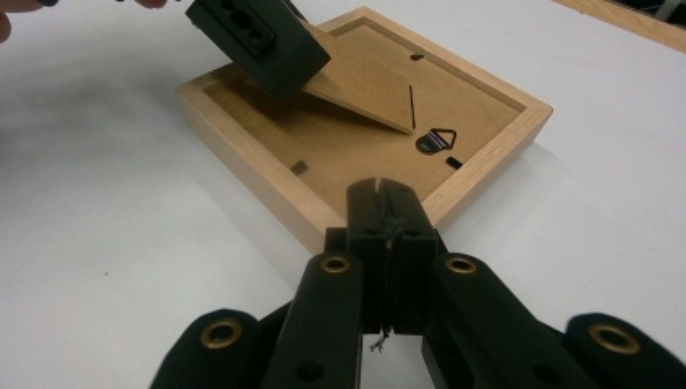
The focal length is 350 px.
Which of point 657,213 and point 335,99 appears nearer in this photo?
point 335,99

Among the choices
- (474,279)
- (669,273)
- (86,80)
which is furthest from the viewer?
(86,80)

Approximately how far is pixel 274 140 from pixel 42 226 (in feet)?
0.335

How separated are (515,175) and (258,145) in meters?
0.123

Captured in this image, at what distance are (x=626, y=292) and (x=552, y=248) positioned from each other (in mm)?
30

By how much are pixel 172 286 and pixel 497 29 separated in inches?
10.38

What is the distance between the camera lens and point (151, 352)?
118mm

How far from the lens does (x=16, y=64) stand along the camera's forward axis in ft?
0.668

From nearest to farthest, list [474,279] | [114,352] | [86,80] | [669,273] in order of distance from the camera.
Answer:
1. [474,279]
2. [114,352]
3. [669,273]
4. [86,80]

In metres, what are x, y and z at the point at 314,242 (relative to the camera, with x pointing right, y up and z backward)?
(-0.009, -0.016, -0.117)

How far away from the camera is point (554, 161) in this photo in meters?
0.178

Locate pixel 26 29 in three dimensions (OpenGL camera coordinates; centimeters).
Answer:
(-20.2, 10.6, -22.4)

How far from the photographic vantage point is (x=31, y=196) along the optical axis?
5.96 inches

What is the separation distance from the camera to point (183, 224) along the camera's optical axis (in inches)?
5.80

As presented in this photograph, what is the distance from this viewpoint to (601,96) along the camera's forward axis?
0.211 metres

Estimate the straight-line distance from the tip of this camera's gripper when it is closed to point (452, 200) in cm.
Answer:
3.3

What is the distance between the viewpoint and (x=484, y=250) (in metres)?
0.147

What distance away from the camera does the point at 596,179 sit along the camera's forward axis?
6.77 inches

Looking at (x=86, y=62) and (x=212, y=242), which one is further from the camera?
(x=86, y=62)

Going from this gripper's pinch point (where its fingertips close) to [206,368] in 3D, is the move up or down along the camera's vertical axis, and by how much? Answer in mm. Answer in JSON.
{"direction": "down", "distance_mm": 17}

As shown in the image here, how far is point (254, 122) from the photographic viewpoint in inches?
5.84

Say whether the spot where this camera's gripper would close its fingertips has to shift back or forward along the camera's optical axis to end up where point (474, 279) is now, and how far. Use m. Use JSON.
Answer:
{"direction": "back", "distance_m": 0.044}

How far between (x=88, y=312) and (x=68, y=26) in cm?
20.6

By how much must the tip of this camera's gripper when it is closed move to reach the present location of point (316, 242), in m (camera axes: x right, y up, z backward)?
(-0.017, -0.007, -0.004)

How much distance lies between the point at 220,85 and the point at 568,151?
6.98 inches

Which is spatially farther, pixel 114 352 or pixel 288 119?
pixel 288 119

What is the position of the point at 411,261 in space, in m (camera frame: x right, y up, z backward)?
(0.015, -0.014, -0.076)
